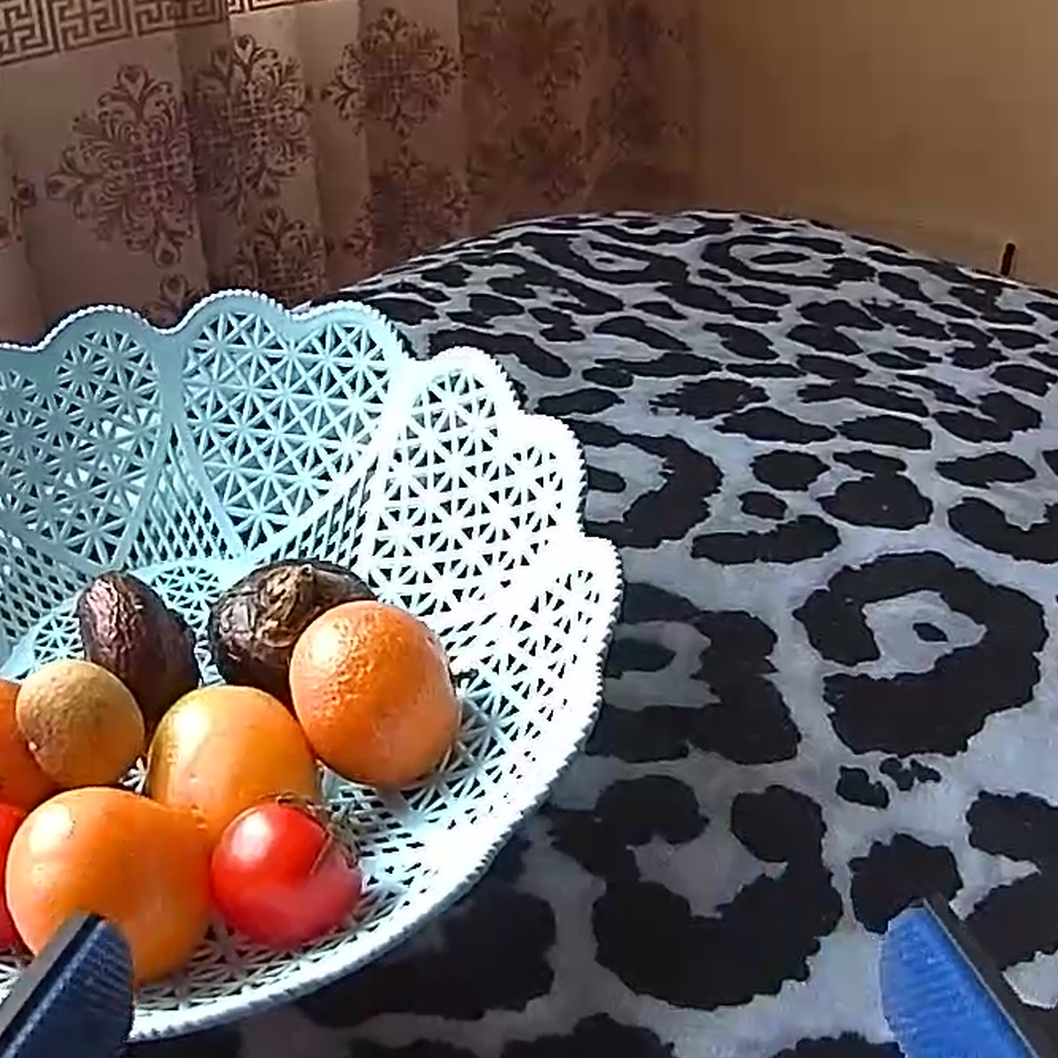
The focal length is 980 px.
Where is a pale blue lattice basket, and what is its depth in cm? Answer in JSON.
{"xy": [247, 434], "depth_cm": 28.1}
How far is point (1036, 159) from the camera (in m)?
1.255
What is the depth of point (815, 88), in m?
1.380
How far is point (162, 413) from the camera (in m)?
0.278
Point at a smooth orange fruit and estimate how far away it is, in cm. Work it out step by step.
Position in the image: (370, 685)
Opposite edges: (347, 604), (399, 786)
Span in pixels = sqrt((399 - 347)^2 + (786 - 604)^2) = 189 px
Physical span: about 3.9 cm
Depth = focal length * physical span / span in pixels = 980 * 3.9 / 189 = 20.2 cm
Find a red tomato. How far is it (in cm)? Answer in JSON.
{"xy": [281, 879], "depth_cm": 16.6}
